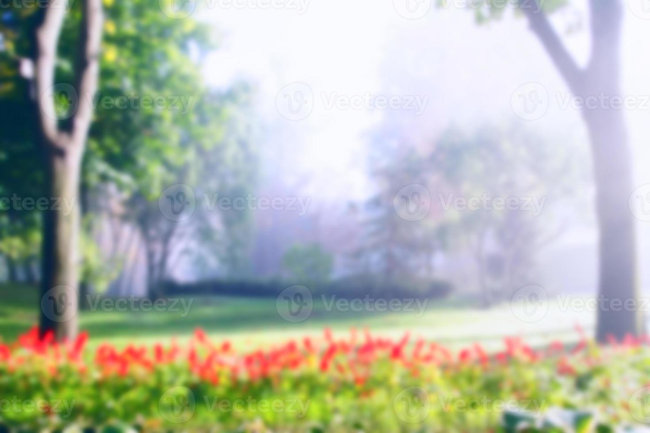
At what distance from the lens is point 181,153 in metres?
13.2

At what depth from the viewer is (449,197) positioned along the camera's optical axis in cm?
1914

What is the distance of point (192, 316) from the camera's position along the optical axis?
16.7 meters

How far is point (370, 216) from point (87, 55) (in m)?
17.4

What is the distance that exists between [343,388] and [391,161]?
18.5 m

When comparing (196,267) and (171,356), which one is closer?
(171,356)

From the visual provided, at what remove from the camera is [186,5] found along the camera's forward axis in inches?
451

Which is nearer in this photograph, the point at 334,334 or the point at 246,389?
the point at 246,389

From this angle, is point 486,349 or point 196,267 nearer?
point 486,349

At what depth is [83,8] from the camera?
6.73 m

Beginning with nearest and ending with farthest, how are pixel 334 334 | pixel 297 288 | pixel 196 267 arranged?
1. pixel 334 334
2. pixel 297 288
3. pixel 196 267

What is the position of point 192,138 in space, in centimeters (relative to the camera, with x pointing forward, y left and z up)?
(1478, 324, 191)

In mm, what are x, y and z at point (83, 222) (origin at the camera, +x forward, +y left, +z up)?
(14195, 5642, -150)

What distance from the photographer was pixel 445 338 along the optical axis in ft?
34.9

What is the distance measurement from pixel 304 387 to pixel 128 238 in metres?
26.0

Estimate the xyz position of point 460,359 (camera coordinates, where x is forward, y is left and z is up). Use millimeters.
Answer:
(3957, -887, -936)

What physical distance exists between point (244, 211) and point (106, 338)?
36.9ft

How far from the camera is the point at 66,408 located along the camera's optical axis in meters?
3.31

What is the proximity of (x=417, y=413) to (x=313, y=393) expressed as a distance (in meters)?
0.62

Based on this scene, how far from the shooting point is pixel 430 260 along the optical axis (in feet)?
73.8

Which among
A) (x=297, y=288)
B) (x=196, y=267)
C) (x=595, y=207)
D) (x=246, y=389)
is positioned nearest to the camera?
(x=246, y=389)

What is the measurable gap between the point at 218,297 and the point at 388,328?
10.6 m

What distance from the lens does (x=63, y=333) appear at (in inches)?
243
